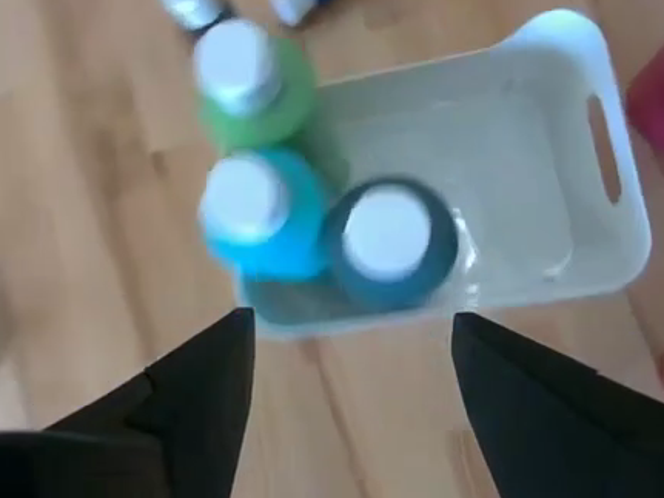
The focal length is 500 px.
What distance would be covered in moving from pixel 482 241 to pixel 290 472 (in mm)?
190

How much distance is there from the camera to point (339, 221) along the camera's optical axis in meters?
0.189

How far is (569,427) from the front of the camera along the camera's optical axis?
2.69 inches

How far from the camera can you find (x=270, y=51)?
175 mm

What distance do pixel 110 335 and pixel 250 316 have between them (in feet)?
0.916

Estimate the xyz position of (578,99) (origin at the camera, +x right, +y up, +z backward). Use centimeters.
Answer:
(13.3, 8.1, -27.4)

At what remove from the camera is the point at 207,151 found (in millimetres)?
348

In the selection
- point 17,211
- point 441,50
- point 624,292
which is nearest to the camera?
point 624,292

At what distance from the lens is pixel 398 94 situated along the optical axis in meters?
0.314

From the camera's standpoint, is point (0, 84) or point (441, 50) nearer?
point (441, 50)

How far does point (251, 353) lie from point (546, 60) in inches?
10.29

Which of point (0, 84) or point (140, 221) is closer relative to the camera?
point (140, 221)

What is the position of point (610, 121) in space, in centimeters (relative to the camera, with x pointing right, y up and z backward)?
(13.4, 6.2, -24.4)

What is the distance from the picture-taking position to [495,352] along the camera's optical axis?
87 millimetres

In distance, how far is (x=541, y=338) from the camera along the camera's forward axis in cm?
30.7

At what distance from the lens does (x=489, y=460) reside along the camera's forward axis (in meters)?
0.093

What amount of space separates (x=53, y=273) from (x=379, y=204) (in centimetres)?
29.5

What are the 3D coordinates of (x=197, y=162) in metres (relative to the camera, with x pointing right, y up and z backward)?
(-0.095, 0.061, -0.348)

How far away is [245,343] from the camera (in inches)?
3.68

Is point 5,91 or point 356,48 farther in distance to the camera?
point 5,91

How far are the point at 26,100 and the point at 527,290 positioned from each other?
0.387 meters

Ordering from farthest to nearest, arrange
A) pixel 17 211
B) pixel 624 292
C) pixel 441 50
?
1. pixel 17 211
2. pixel 441 50
3. pixel 624 292
